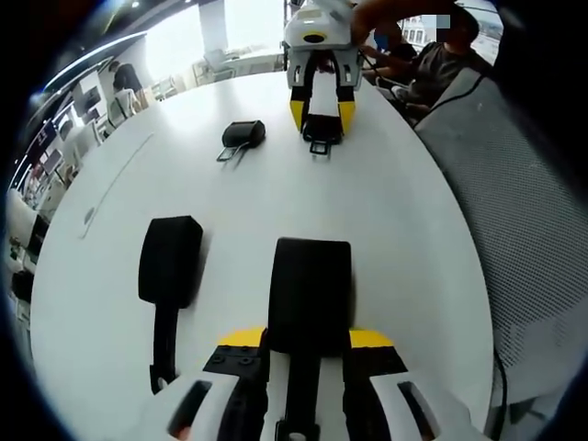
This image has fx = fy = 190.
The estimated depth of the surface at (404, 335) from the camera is 0.12 meters.
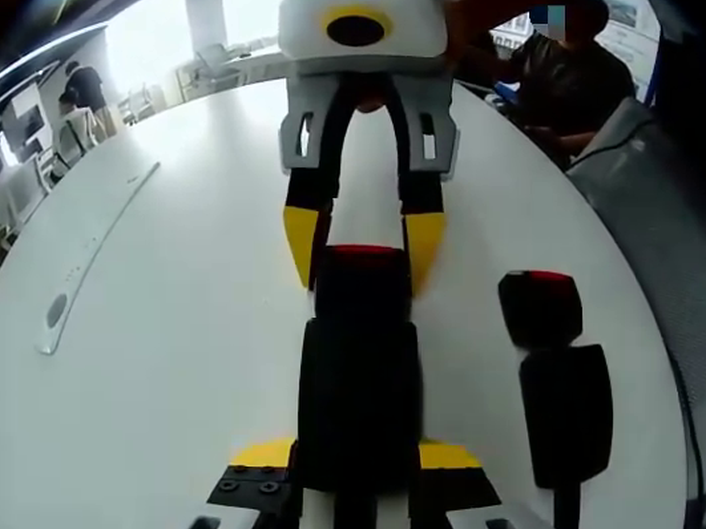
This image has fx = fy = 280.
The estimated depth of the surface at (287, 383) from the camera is 0.14 meters.
